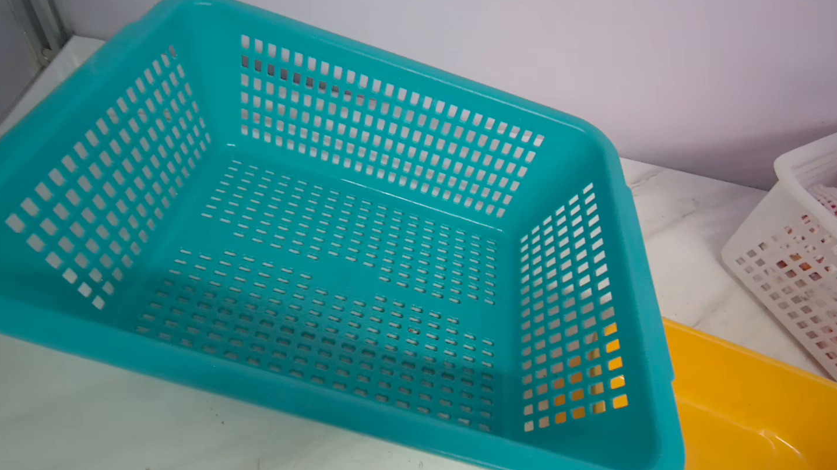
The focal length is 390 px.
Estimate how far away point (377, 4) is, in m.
0.396
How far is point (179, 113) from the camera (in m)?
0.299
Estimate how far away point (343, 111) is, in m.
0.329
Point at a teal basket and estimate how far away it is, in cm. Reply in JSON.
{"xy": [277, 219], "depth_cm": 33.1}
